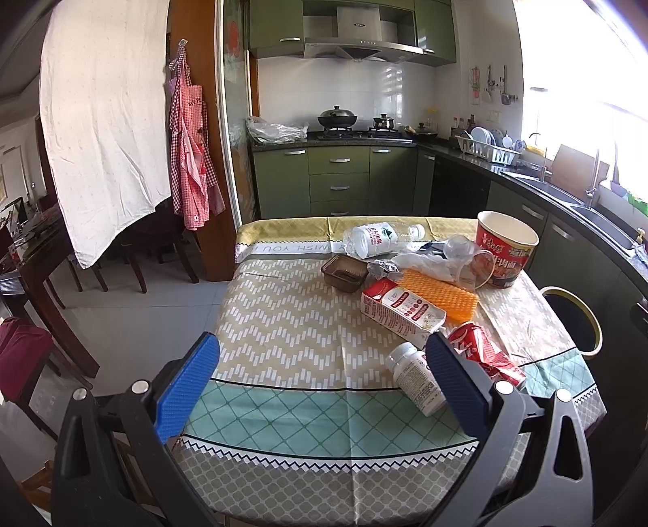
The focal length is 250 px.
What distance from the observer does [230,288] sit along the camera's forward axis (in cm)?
41.9

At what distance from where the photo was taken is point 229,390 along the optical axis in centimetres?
25.6

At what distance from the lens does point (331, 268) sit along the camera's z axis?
414mm

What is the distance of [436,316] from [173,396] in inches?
12.39

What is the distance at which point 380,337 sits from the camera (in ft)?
1.050

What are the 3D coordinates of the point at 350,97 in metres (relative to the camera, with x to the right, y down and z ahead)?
(0.266, -1.519, 1.885)

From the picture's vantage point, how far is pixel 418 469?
6.65 inches

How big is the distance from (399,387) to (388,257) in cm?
28.3

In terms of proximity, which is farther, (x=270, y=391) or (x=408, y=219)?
(x=408, y=219)

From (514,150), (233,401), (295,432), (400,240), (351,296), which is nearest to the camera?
(295,432)

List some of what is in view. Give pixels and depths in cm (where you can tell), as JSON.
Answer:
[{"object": "patterned tablecloth table", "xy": [284, 345], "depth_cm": 31.6}, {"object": "clear plastic cup", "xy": [470, 264]}, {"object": "water bottle", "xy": [377, 239]}, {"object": "hanging white cloth", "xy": [105, 122]}, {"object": "crushed red can", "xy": [482, 353], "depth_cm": 21.5}, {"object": "brown plastic tray", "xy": [344, 274], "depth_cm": 40.3}]

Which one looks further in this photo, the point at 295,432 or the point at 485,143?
the point at 485,143

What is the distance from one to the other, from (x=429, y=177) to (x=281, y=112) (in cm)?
139.4

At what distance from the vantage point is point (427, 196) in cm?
170.5

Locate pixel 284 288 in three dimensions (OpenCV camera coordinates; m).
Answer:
(-0.061, 0.039, 0.413)

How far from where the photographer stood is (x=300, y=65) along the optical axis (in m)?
1.685

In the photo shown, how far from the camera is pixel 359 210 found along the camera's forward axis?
1978 millimetres

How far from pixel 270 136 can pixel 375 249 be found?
1532 mm
